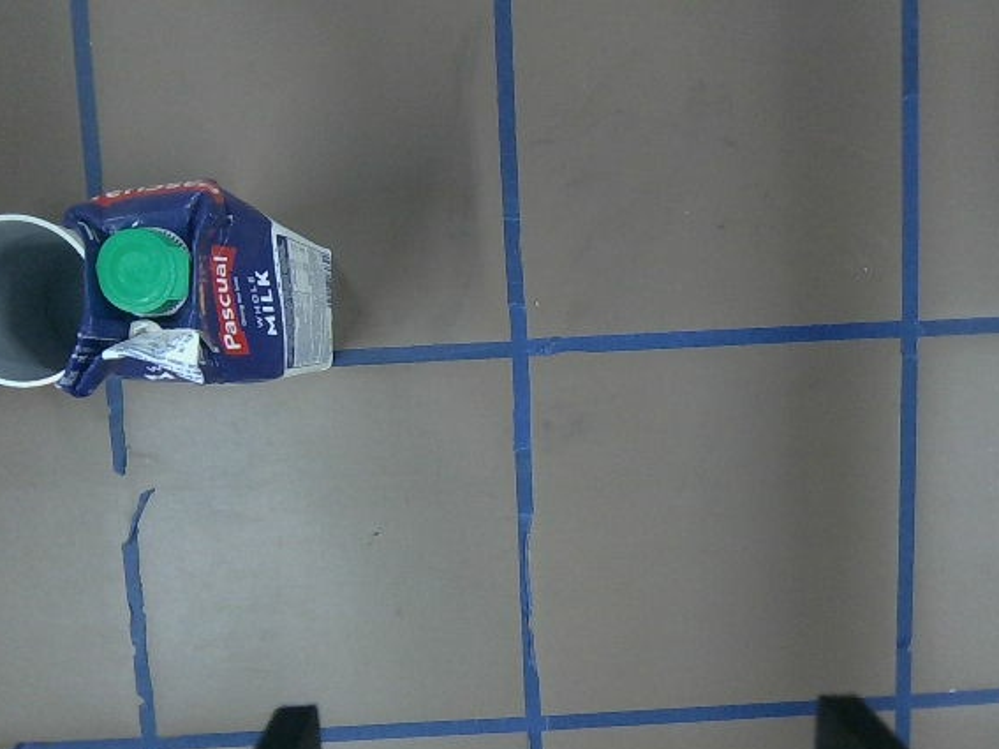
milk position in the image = x=201, y=300
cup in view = YES.
